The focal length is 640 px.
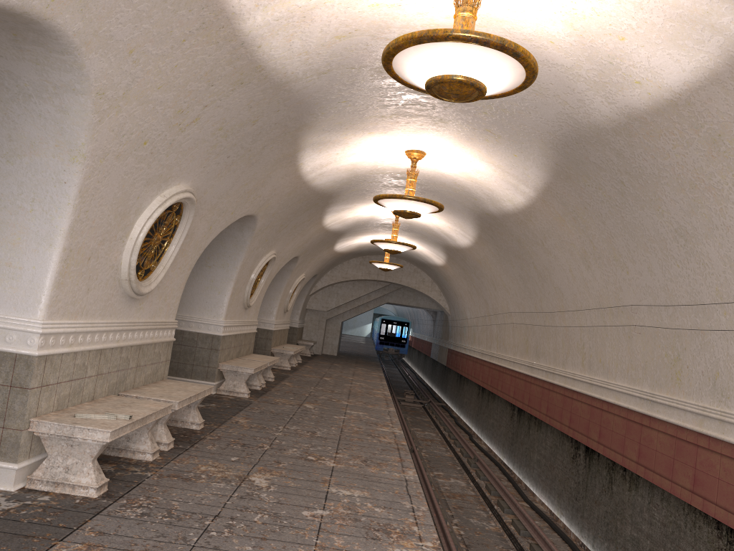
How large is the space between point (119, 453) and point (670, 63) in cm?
559

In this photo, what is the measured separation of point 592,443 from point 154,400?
223 inches

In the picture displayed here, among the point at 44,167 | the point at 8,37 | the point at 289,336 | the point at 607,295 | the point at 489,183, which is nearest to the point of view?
the point at 8,37

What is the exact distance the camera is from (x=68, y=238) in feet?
15.5

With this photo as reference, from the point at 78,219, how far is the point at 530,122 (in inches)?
175

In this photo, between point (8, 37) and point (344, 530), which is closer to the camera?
point (8, 37)

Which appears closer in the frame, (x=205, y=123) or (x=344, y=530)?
(x=344, y=530)

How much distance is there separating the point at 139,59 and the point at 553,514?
8.75m

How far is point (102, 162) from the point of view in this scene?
466 centimetres

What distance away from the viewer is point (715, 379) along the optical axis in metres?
5.76

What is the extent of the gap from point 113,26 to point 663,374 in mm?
6080

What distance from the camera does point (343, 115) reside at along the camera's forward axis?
7192 millimetres

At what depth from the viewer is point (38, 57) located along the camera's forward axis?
371 centimetres

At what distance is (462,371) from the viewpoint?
1994 centimetres

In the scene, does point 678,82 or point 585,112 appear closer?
point 678,82

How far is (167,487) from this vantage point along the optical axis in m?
5.16

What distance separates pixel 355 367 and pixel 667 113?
16527mm

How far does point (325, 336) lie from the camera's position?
25.6 meters

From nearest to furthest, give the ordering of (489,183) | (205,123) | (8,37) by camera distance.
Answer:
(8,37) → (205,123) → (489,183)

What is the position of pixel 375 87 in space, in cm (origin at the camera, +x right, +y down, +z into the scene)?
(8, -192, 649)

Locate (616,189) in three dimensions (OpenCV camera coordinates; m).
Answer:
(2.56, -0.88, 6.50)

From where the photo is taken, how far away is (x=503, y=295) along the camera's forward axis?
13850mm

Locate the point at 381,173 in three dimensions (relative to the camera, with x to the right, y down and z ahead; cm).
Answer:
(24, -166, 1038)
